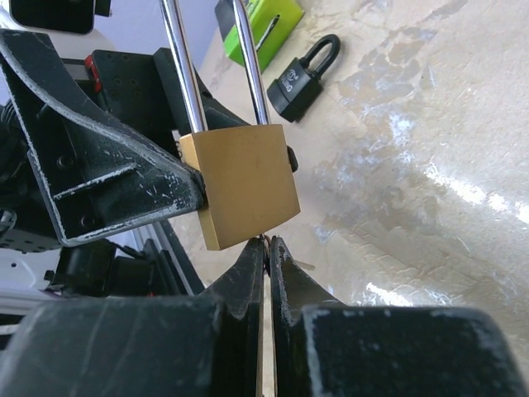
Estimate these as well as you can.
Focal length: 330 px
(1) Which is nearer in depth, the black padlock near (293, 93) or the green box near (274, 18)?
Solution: Pretty sure it's the black padlock.
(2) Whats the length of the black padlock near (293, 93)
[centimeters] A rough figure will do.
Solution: around 9 centimeters
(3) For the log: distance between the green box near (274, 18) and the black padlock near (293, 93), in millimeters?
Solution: Just about 133 millimeters.
